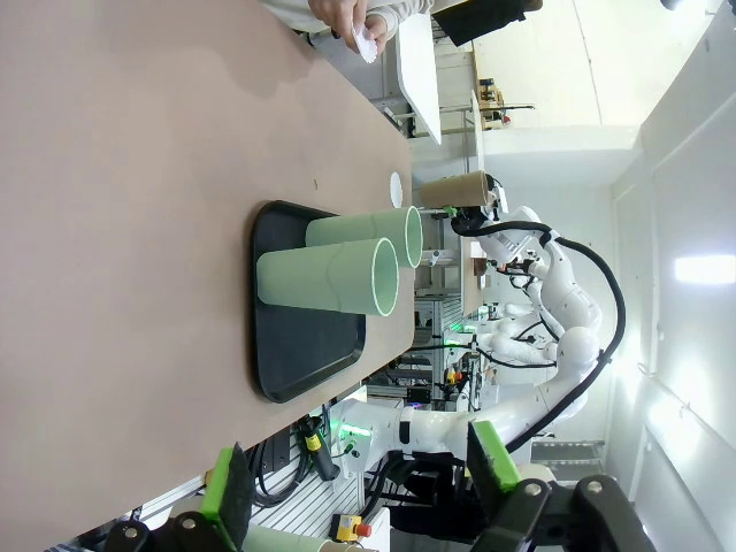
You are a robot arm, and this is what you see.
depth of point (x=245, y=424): 19 inches
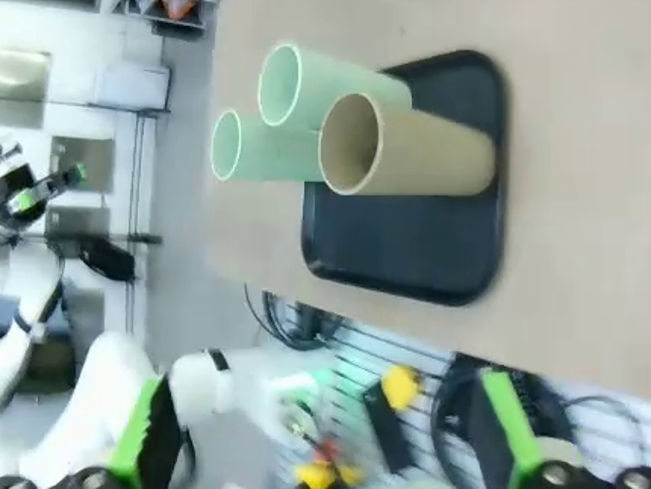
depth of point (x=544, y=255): 18 inches
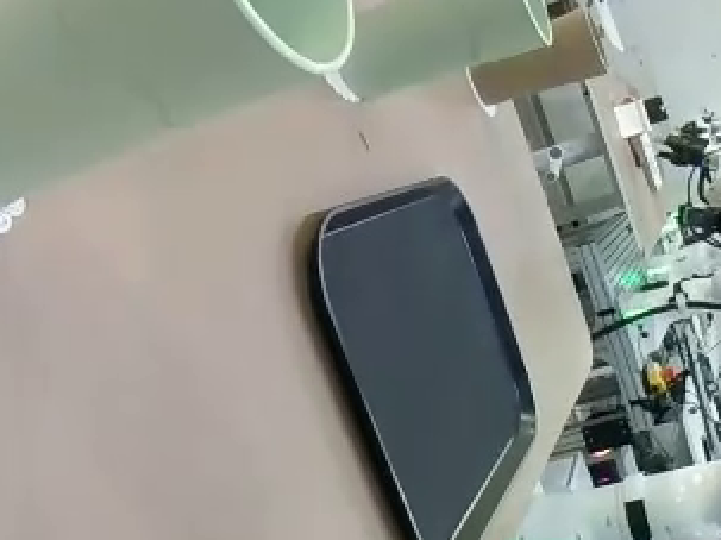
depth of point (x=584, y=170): 122 inches
